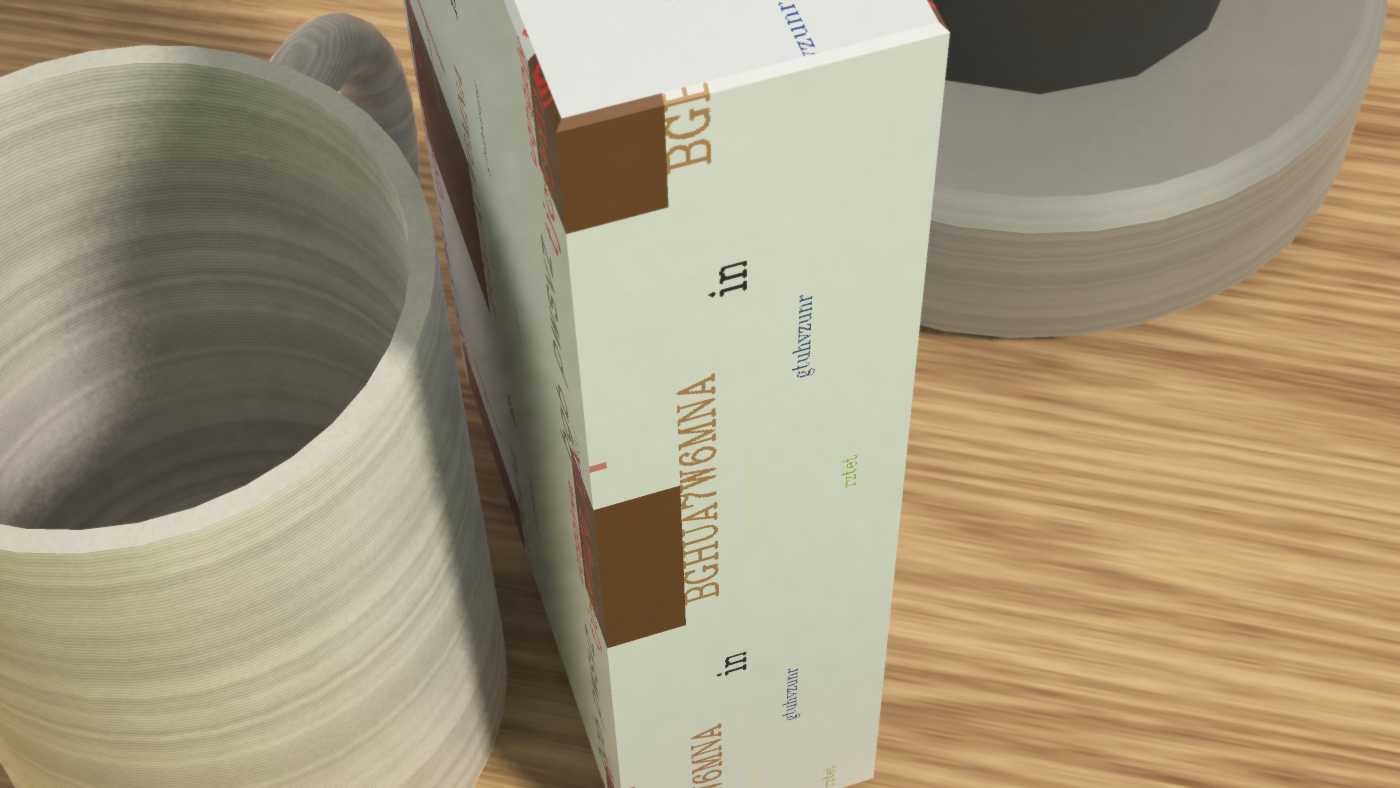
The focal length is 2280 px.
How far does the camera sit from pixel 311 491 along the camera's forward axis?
0.252 meters

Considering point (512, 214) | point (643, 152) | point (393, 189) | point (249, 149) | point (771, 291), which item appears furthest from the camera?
point (249, 149)

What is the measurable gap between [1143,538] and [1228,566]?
0.045 ft

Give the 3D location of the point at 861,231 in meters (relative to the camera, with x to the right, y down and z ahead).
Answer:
(0.016, -0.016, 0.230)

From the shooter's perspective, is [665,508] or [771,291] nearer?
[771,291]

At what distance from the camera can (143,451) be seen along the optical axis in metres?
0.348

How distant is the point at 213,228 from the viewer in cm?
31.2

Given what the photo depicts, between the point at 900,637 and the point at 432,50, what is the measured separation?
0.120 meters

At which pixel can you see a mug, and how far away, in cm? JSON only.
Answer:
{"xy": [200, 373], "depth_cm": 33.9}

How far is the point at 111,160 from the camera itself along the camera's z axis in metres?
0.299

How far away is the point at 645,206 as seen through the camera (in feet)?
0.708

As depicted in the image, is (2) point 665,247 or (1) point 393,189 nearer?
(2) point 665,247

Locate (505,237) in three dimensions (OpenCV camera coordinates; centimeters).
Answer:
(-2.3, -1.8, 26.6)

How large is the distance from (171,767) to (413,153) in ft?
0.341

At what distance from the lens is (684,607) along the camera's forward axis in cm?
27.8

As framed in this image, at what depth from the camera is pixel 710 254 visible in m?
0.225

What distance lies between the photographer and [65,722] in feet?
0.913

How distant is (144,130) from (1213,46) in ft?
0.575
